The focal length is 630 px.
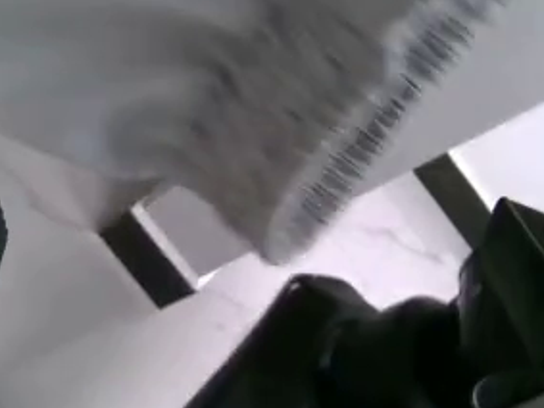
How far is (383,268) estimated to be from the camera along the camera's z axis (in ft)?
4.85

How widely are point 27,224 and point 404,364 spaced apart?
2.023ft

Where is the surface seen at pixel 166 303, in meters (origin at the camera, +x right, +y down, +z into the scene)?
(-0.155, 0.146, 0.895)

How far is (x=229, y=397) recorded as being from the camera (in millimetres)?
364

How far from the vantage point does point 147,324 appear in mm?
888

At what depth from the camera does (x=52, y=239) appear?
836 mm

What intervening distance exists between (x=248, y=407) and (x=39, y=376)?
497 mm

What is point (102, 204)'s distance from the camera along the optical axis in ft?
2.98

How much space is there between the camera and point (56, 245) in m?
0.84

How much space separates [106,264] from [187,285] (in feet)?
0.41

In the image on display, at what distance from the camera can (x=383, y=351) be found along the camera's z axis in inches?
14.62

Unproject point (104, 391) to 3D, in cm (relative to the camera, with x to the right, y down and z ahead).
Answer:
(-22.7, 25.6, 81.3)

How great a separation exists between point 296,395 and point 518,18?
344 mm

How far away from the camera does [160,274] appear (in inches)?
34.28

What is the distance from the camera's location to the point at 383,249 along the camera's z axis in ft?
4.89

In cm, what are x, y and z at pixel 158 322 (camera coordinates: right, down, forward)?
(-16.8, 17.5, 90.1)
